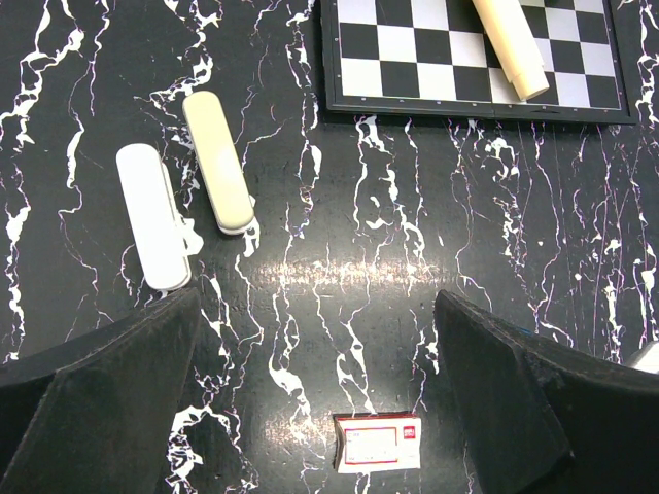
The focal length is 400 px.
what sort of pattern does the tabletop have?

it's black with jagged white veins running through it, like marble.

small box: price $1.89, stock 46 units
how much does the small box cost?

$1.89

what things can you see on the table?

a checkered board, a cream tube, two long rounded objects, a small box

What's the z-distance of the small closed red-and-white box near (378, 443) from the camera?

Around 31.4 centimeters

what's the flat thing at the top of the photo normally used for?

playing chess or checkers

